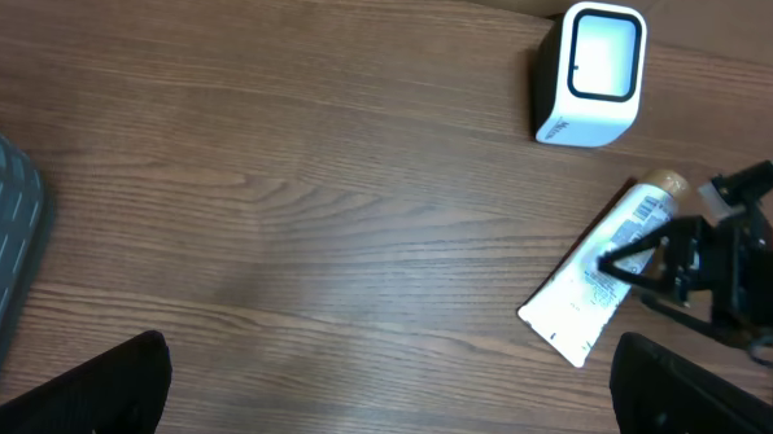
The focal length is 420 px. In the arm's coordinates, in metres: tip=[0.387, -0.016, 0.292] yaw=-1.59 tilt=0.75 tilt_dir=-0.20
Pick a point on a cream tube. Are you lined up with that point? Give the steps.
Cream tube: pixel (568, 311)
Spot straight below the gripper: (329, 333)
Error right in the image ≈ 0.232 m
Error up in the image ≈ 0.021 m
Image right, in the arm's axes = (cos(yaw), sin(yaw)) = (cos(-1.59), sin(-1.59)) = (-0.019, -1.000)
Image up, in the arm's axes = (-sin(yaw), cos(yaw)) = (1.000, -0.019)
Move = error right × image right + error up × image up = 0.232 × (-0.019, -1.000) + 0.021 × (1.000, -0.019) = (0.017, -0.232) m
Goal = tip + move = (0.387, -0.016) + (0.017, -0.232) = (0.404, -0.248) m
Length of the move = √(0.017² + (-0.232)²) = 0.233 m
Lined up (within 0.02 m)? 0.233 ≥ 0.02, so no
